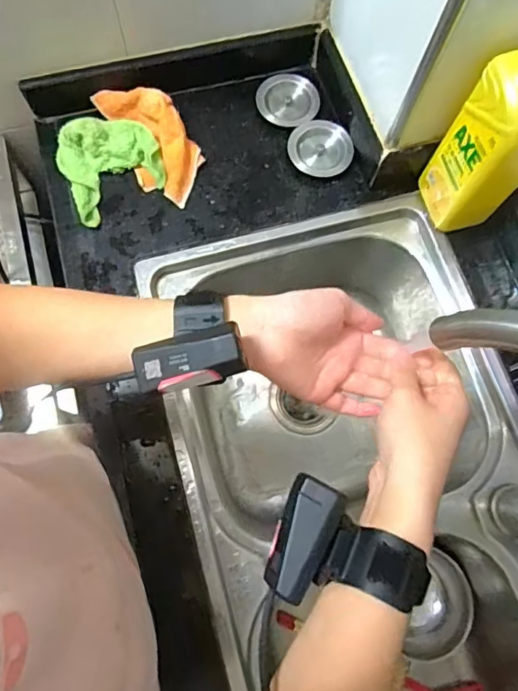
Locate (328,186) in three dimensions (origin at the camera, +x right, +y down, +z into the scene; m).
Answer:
(0.090, -0.207, 0.656)

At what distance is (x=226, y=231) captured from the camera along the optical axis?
638 millimetres

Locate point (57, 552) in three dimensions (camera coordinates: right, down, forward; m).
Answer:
(-0.121, 0.123, 0.318)

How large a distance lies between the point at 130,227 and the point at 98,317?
31.8cm

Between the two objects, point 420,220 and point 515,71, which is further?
point 420,220

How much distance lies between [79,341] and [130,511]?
0.937 feet

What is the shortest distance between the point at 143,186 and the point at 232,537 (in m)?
0.43

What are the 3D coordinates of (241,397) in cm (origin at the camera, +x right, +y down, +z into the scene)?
(-2.8, 7.8, 79.2)

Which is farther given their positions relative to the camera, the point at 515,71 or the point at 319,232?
the point at 319,232

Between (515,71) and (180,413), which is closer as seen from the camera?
(515,71)

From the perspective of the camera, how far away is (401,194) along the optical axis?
0.66 m

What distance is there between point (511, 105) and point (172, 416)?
466mm

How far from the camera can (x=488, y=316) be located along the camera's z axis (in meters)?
0.30

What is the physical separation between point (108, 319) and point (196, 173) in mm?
362

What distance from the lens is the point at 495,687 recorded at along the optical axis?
0.73 meters

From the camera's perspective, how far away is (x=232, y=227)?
640mm

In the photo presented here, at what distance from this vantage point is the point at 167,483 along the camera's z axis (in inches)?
22.30

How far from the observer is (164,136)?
632 millimetres

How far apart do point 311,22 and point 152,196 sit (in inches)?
12.23

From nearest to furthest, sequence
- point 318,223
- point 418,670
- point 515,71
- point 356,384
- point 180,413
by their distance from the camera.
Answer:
point 356,384, point 515,71, point 180,413, point 318,223, point 418,670

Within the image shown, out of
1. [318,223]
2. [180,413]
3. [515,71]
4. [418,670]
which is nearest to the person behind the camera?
[515,71]

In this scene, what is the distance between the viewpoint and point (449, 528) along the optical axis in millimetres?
606

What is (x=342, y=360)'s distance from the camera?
1.312ft
